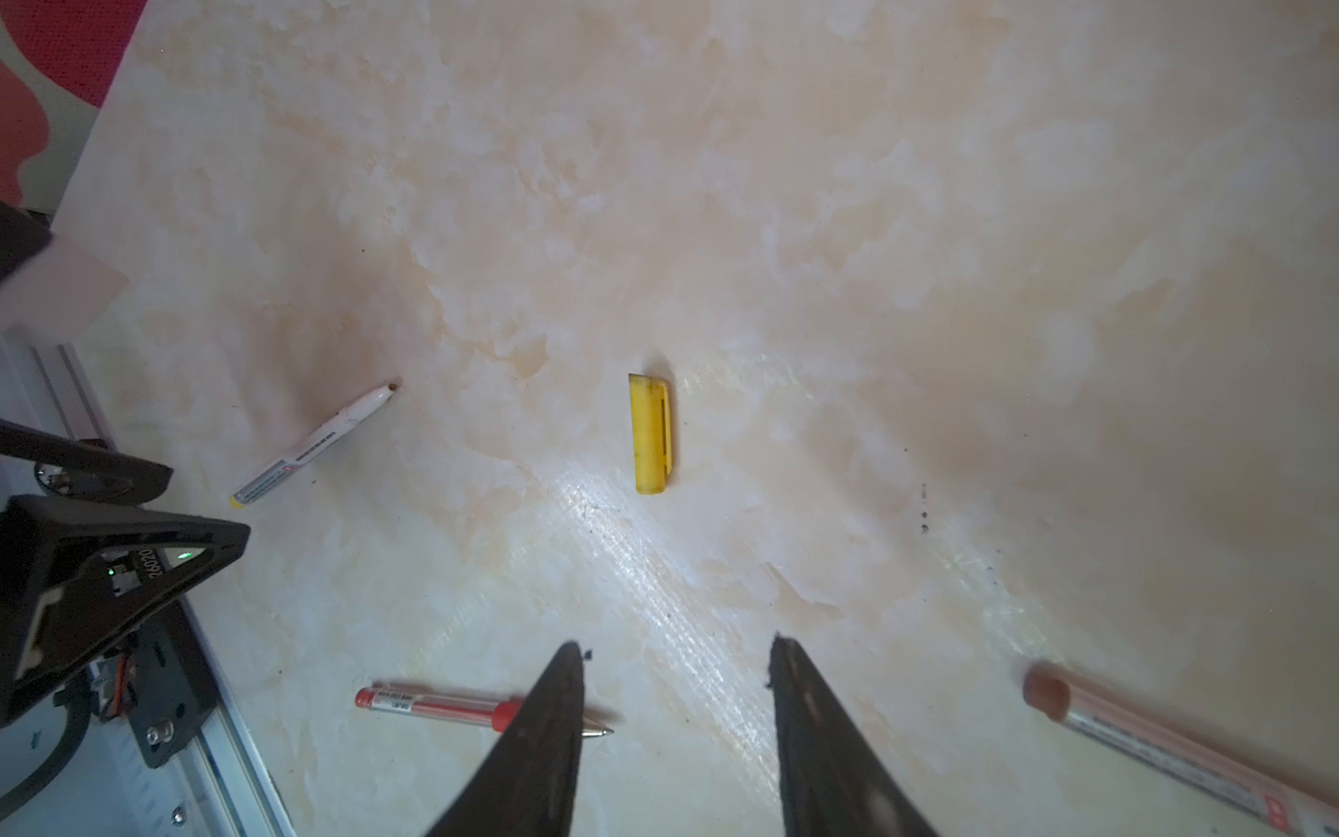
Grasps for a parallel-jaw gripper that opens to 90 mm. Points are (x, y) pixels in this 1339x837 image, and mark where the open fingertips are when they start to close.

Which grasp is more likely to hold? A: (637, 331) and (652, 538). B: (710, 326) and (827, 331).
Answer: A

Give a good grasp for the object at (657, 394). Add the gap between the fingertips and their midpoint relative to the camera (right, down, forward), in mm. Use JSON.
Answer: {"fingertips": [[651, 330], [657, 537]], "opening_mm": 74, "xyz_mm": [-8, 13, 179]}

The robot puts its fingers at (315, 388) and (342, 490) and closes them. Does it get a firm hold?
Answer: Yes

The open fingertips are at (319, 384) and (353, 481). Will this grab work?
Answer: Yes

